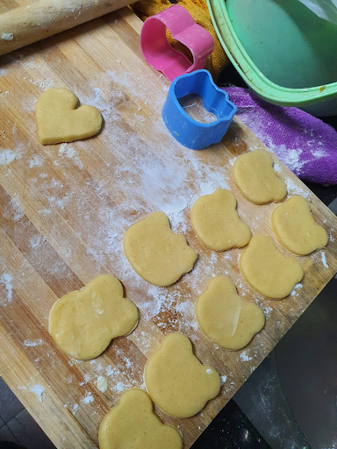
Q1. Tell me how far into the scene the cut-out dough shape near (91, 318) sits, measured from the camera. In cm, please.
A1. 34.4 cm.

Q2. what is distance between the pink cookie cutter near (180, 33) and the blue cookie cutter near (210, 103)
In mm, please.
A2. 62 mm.

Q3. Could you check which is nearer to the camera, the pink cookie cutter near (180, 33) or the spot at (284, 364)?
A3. The pink cookie cutter near (180, 33).

